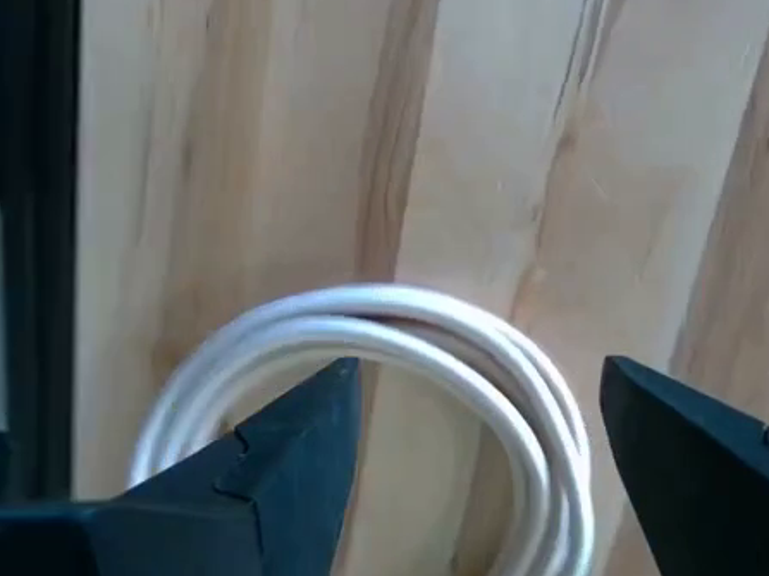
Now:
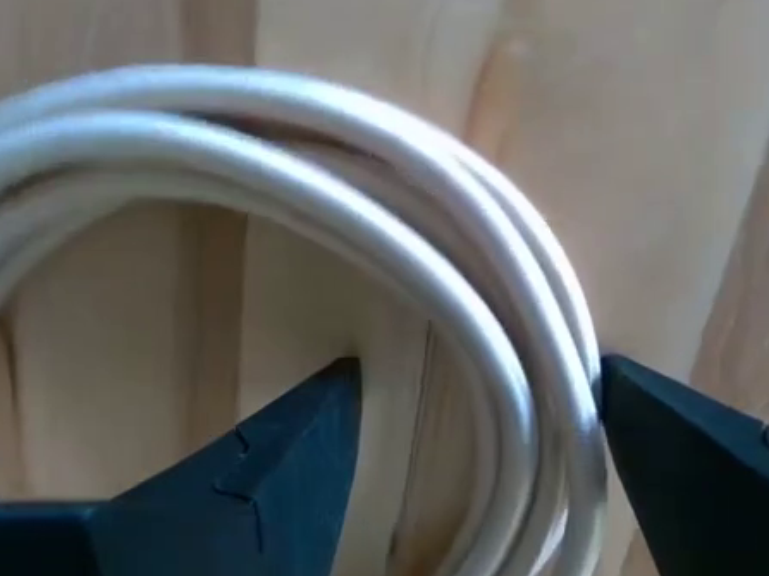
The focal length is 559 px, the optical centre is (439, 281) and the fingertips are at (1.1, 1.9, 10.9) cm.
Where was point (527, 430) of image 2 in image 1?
[544, 482]
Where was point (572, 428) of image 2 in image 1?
[571, 488]
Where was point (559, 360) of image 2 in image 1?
[561, 442]
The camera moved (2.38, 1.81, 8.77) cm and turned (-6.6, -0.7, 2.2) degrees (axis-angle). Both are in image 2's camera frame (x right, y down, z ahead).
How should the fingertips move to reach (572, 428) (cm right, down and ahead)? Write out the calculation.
Match in image 1: (571, 488)
Lens distortion: small
Without the rotation = (571, 488) rotated by (6.6, 0.7, -2.2) degrees = (580, 413)
Disparity in y = 413 − 428 = -15 px
Pixels from centre = 413 − 281 = 132 px
Depth = (focal length × move down − pixels from centre × move ahead) / disparity = (559 × 1.81 − 132 × 8.77) / (-15) = (1011.79 − 1157.64) / (-15) = -145.85 / (-15) = 9.7 cm
Right of the camera = (x − centre x) × depth / focal length = (572 − 439) × 9.7 / 559 = 2.3 cm
Down from the camera = (y − centre y) × depth / focal length = (428 − 281) × 9.7 / 559 = 2.6 cm
Offset = (right, down, depth) − fingertips = (2.3, 2.6, 9.7) − (1.1, 1.9, 10.9) = (1.2, 0.7, -1.2) cm
Between the fingers? yes
